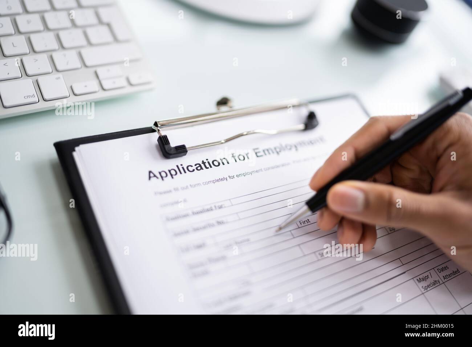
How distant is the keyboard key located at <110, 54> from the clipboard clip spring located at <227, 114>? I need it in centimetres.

11.0

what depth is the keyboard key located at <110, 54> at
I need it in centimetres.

44.2

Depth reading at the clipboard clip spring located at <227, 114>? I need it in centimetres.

42.8

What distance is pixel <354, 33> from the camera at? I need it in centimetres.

59.0

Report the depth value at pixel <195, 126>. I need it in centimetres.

41.7

